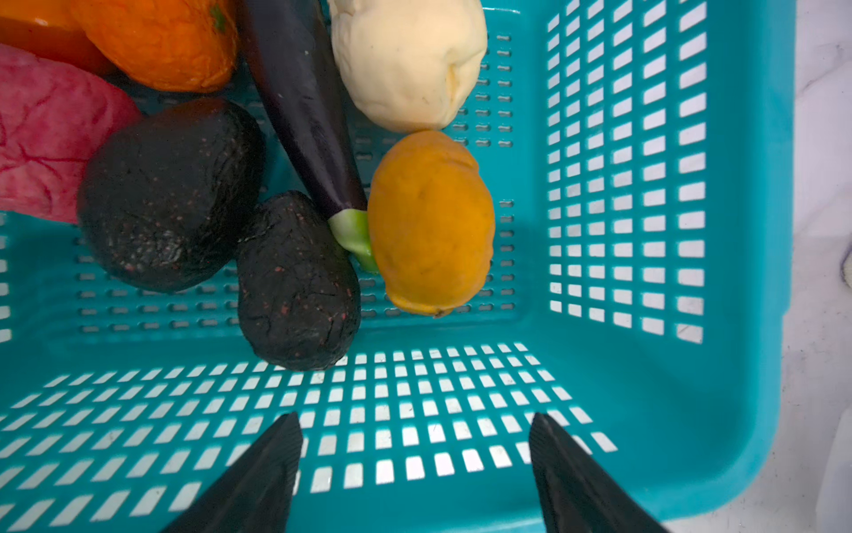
Give the pixel coordinates of a teal basket.
x=622, y=184

